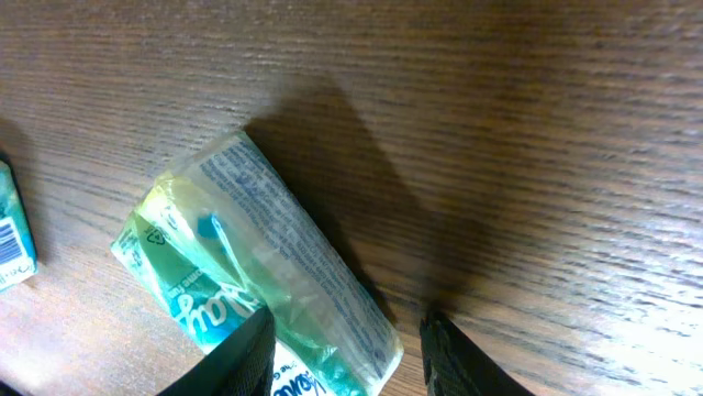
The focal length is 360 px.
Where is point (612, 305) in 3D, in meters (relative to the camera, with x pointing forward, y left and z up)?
(0.074, -0.055, -0.023)

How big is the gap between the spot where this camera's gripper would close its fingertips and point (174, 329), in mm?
113

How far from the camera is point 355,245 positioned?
9.7 centimetres

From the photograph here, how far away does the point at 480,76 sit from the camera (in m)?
0.065

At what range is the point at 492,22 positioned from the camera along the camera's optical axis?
0.061 meters

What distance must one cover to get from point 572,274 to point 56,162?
0.185 m

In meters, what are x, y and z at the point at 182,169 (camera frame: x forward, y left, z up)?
(0.081, 0.038, 0.006)

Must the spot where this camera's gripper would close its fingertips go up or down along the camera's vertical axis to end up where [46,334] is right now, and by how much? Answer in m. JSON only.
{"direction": "down", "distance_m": 0.068}

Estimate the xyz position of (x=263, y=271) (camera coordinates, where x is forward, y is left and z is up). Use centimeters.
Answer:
(8.3, 2.0, -1.7)

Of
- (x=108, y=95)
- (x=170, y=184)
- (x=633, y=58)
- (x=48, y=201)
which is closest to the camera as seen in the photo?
(x=633, y=58)

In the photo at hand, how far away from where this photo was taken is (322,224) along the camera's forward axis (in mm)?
98

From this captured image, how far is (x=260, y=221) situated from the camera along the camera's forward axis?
0.277ft

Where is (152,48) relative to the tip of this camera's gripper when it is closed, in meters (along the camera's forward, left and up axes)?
(0.002, 0.054, 0.075)

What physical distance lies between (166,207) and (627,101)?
0.093 m

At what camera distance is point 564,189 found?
0.068m

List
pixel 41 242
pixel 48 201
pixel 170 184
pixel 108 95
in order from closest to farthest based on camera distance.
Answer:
pixel 170 184
pixel 108 95
pixel 48 201
pixel 41 242

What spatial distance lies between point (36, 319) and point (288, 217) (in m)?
0.283

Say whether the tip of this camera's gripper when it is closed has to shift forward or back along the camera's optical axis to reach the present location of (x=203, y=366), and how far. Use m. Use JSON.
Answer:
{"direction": "back", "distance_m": 0.032}

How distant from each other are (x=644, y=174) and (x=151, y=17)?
11.6 cm

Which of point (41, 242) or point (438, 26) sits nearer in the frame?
point (438, 26)

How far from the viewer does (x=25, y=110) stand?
0.138 m

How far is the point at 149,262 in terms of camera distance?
3.77 inches

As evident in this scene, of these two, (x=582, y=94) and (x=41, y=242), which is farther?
(x=41, y=242)

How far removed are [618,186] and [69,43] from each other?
15.1cm

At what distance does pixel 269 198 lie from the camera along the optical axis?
0.286ft

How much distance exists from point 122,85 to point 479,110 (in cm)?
10.4

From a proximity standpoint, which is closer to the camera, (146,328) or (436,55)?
(436,55)
